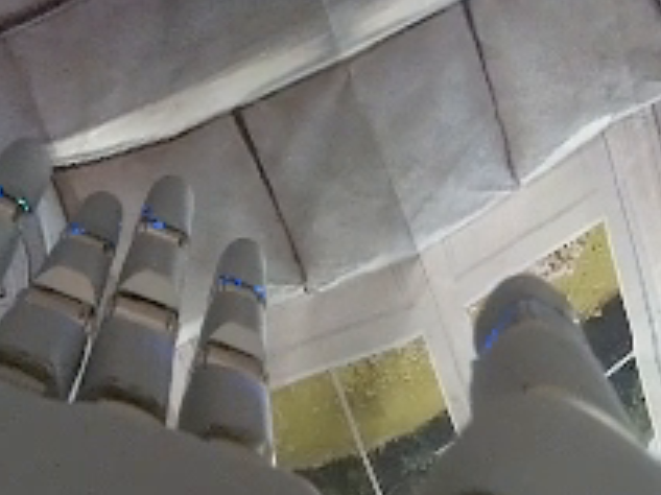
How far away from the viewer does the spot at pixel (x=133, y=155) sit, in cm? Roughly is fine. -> 55 cm.
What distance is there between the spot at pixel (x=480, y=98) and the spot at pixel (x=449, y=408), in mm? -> Approximately 243 mm.
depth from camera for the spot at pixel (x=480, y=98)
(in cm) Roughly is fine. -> 58 cm, roughly.
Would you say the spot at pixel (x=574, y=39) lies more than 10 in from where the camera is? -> yep
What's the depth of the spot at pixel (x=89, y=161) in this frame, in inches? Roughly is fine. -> I'd say 21 in.
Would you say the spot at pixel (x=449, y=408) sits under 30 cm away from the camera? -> nope
